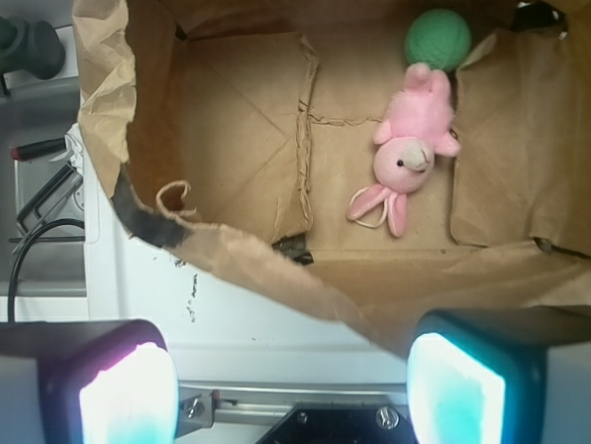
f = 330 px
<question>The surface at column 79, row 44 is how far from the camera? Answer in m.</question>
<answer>0.119</answer>
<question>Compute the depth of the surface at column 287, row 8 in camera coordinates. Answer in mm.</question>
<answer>216</answer>
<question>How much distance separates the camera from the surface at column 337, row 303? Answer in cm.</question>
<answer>10.2</answer>
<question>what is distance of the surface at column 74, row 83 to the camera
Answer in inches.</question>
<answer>10.1</answer>
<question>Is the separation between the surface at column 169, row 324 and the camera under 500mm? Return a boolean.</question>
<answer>True</answer>
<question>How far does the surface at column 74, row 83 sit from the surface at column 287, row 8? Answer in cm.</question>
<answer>18.8</answer>
